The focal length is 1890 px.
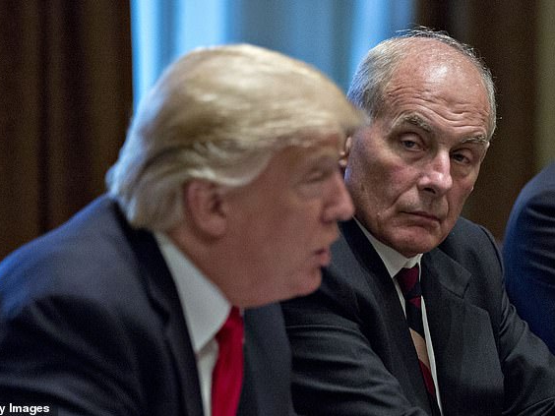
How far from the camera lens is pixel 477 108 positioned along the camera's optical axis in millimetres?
4463

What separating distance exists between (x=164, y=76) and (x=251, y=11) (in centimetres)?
499

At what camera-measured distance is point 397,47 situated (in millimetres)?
4525

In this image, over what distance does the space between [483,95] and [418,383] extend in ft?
2.31

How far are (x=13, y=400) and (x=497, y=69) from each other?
606cm

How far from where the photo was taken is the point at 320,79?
2979 mm

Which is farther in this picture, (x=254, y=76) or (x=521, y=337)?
(x=521, y=337)

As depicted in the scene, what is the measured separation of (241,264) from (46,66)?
12.3 ft

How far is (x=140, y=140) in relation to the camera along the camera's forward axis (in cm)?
293

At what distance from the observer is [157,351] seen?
292 centimetres

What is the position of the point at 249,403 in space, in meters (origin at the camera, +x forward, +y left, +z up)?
(3.30, 0.05, -0.34)

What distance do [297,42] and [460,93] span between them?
12.5 feet

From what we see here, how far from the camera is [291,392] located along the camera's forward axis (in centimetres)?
411

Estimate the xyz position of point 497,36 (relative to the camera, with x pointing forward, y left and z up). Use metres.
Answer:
(8.53, -0.99, 0.77)

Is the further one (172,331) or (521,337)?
(521,337)

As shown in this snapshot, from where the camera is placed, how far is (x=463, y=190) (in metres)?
4.54

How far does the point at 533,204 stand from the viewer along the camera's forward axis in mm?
5428

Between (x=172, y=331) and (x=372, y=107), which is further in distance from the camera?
(x=372, y=107)

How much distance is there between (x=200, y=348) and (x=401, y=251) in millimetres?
1384

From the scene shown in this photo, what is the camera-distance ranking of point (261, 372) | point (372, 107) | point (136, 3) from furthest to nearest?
point (136, 3) > point (372, 107) > point (261, 372)

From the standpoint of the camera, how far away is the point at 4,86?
650 cm

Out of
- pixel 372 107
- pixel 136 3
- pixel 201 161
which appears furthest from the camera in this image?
pixel 136 3

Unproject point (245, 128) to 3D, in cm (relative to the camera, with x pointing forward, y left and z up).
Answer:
(280, 5, 12)
